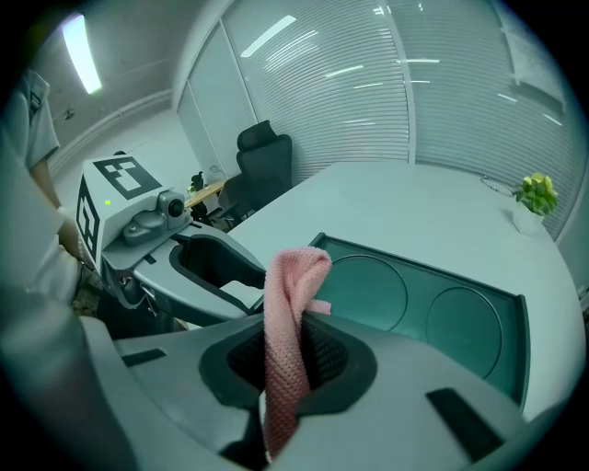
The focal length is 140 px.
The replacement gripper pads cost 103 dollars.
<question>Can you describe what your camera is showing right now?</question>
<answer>A gripper is holding a pink cloth beside a white table with a green tray on it, in an office-like room with blinds, a chair and a potted plant.</answer>
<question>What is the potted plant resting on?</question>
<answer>The potted plant is on the white table.</answer>
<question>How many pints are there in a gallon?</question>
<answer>There are eight pints in a gallon.</answer>
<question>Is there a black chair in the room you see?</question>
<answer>Yes, there is.</answer>
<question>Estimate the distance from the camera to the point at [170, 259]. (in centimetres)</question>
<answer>Around 8.5 cm.</answer>
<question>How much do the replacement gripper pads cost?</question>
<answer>The replacement gripper pads cost 103 dollars.</answer>
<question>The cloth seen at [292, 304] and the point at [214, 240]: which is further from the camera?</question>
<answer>The point at [214, 240].</answer>
